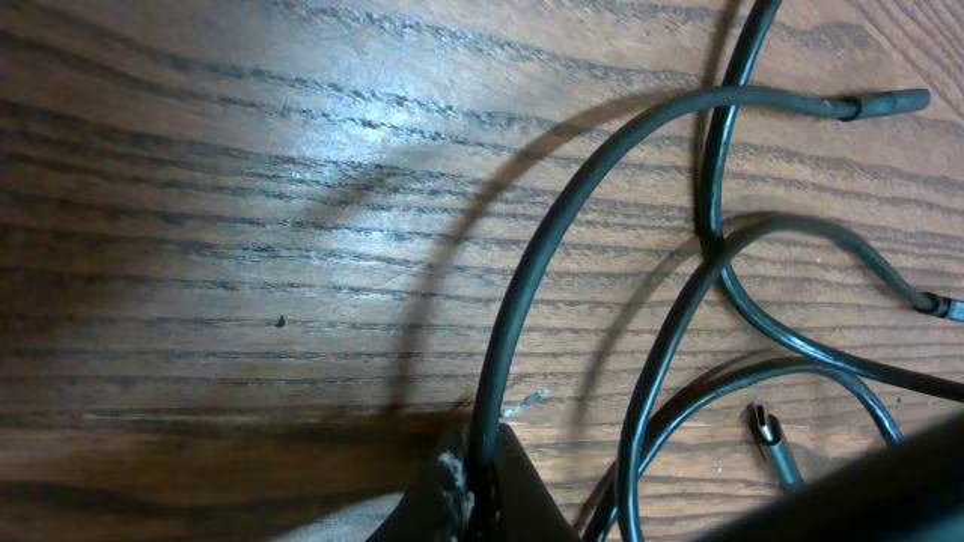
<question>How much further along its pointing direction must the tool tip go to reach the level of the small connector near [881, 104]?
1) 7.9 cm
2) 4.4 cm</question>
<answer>1</answer>
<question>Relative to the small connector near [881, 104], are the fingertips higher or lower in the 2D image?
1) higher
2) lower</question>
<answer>2</answer>
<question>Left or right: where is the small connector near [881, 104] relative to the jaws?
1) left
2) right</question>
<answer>2</answer>
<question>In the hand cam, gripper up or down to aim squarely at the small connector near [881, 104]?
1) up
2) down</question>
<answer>1</answer>
